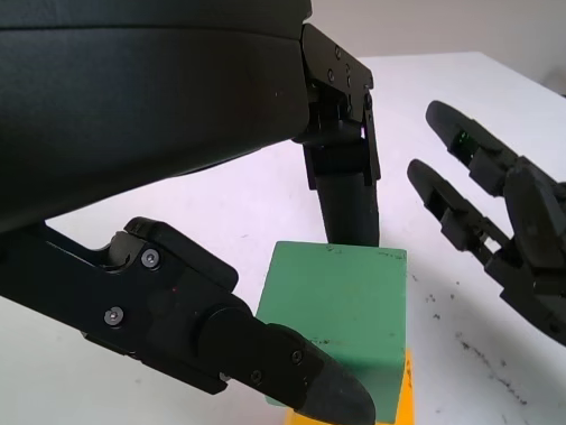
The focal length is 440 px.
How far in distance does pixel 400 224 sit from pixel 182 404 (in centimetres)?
26.3

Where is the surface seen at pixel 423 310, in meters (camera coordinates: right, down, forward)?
(0.112, 0.078, 0.352)

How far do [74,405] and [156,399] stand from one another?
4.6 cm

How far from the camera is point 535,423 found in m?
0.29

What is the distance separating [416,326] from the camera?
1.109 feet

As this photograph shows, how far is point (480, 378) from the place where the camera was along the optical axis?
31.2 cm

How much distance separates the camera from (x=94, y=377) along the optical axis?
259 mm

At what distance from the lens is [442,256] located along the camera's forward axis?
15.83 inches

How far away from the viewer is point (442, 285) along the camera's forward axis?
375 millimetres

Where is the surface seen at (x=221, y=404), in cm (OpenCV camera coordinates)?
(-3.7, 11.6, 26.0)

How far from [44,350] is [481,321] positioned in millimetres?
321

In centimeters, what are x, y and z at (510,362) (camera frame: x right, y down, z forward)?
(17.0, 11.2, 32.7)

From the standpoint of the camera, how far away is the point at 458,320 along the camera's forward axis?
0.35 meters

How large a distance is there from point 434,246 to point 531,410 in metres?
0.16

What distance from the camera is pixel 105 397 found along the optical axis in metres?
0.25

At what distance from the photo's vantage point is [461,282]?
0.38m
